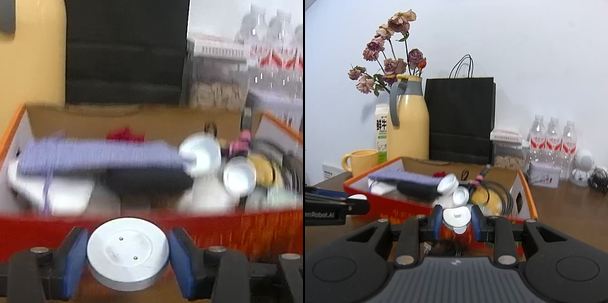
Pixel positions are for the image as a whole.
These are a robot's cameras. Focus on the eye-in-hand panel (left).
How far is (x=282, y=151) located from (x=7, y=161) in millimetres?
281

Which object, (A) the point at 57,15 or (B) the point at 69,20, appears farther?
(B) the point at 69,20

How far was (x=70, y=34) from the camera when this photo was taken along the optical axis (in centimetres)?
51.9

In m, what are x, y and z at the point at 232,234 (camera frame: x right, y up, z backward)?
(0.059, -0.060, -0.237)

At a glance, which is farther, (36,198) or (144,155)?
(144,155)

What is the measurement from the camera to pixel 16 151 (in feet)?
1.022

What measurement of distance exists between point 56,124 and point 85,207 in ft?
0.624

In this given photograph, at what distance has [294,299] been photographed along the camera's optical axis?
0.233 feet

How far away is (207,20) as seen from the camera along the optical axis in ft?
2.097

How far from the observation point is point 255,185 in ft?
0.967

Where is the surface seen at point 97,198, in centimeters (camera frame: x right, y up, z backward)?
(-4.3, -3.7, -26.4)

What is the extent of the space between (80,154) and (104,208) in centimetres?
4.9

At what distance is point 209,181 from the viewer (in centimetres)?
30.4

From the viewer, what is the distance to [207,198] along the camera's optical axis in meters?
0.295

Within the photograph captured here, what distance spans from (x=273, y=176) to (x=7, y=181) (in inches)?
9.73

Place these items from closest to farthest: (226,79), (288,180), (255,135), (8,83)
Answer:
(288,180) → (8,83) → (255,135) → (226,79)

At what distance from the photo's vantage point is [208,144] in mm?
310
